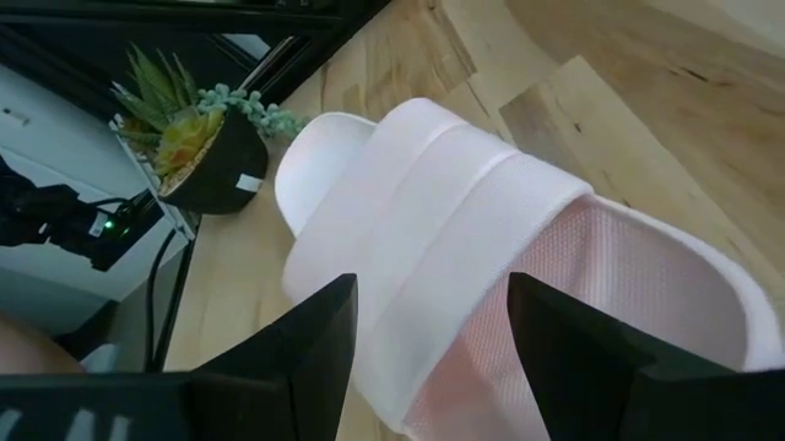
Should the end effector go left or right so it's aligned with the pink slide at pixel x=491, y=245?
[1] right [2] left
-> 1
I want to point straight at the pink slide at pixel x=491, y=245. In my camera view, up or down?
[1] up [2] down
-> 1
